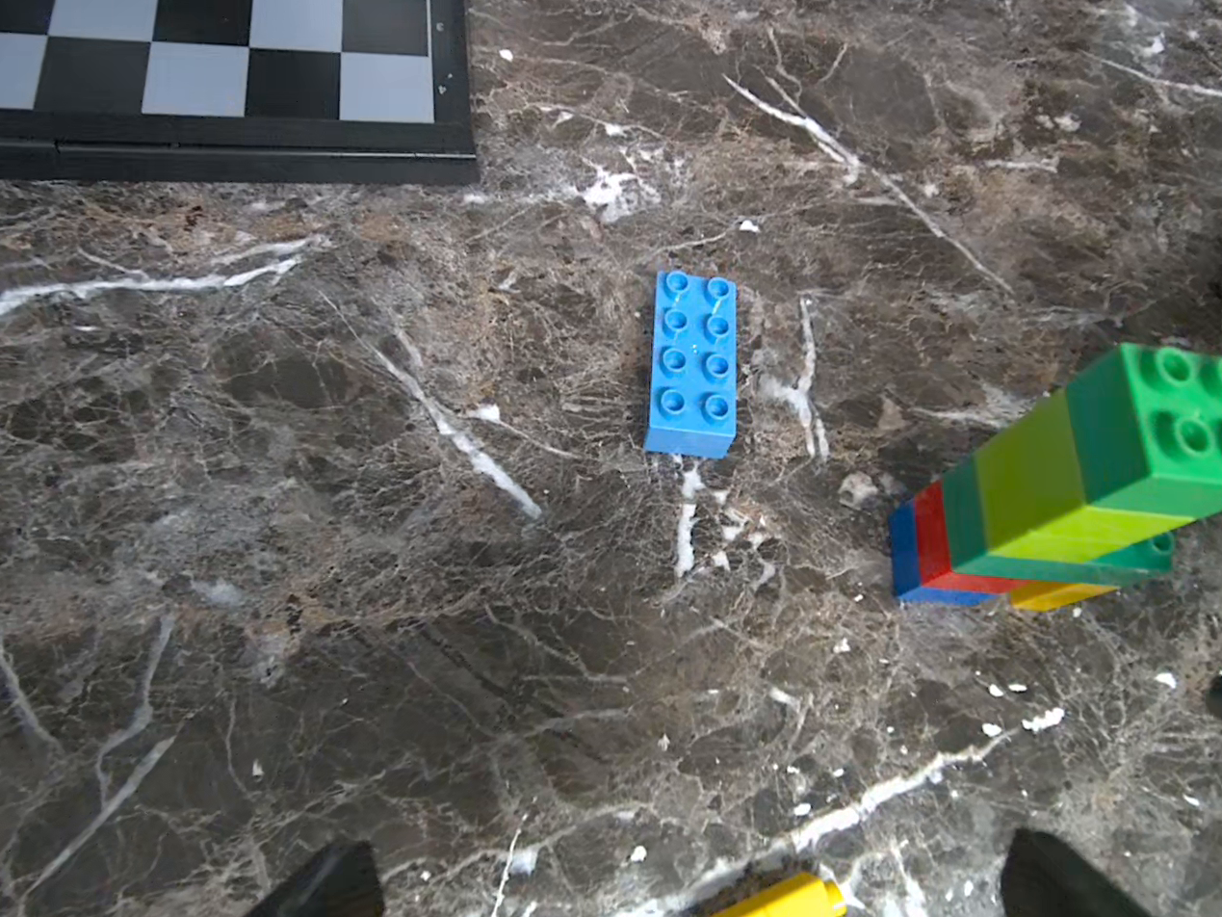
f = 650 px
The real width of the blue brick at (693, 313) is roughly 0.03 meters.
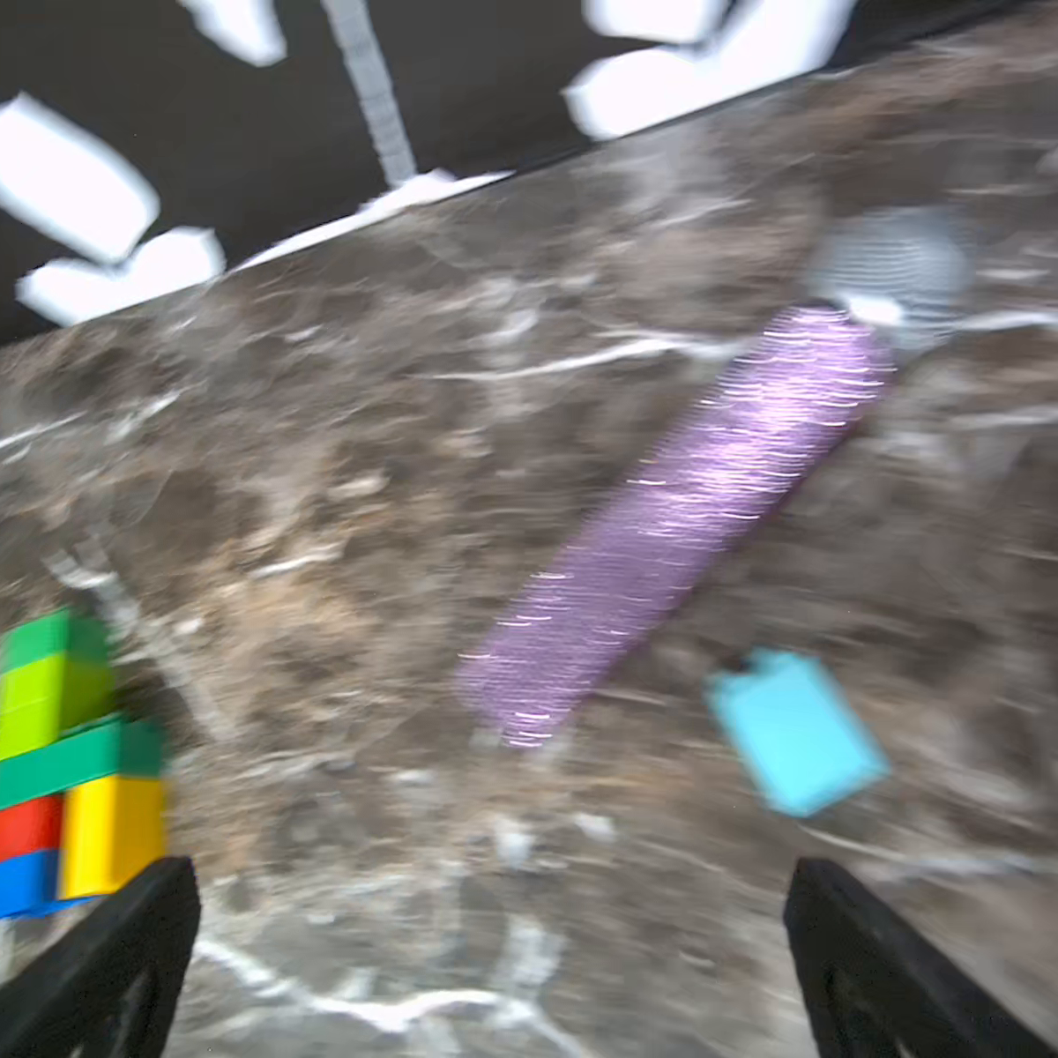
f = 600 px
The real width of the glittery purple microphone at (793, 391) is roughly 0.04 meters.
